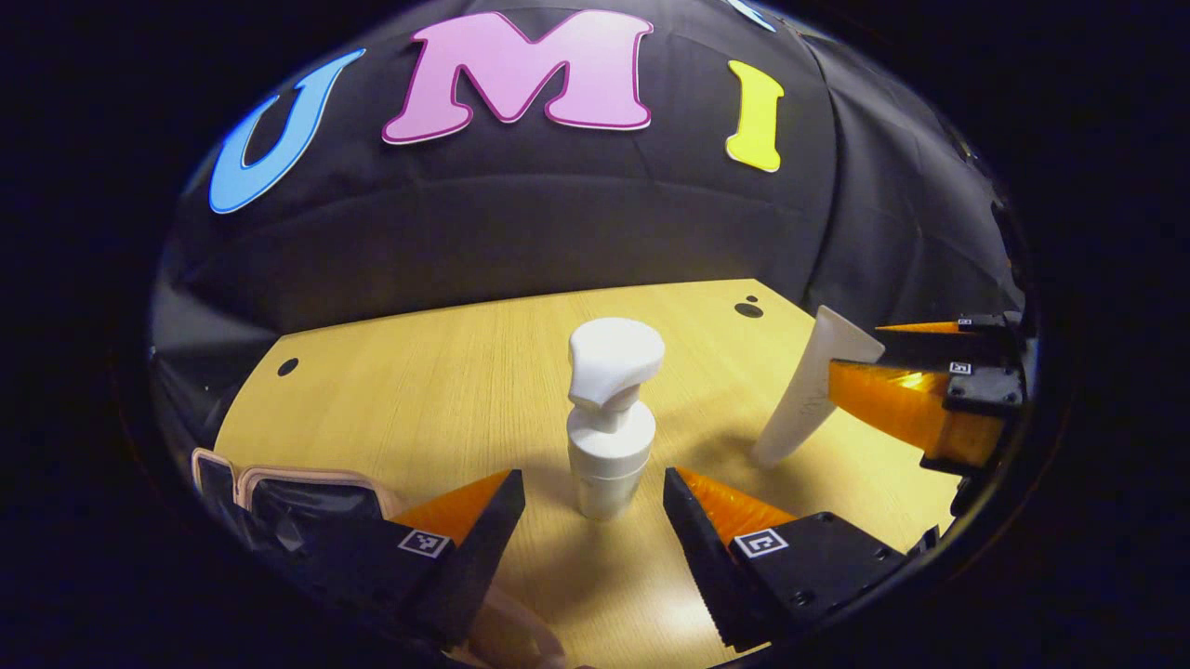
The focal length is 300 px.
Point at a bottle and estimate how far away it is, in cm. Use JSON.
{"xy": [617, 347], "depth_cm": 10.2}
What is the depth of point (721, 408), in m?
0.307
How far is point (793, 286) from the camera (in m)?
0.652
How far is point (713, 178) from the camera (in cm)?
39.6
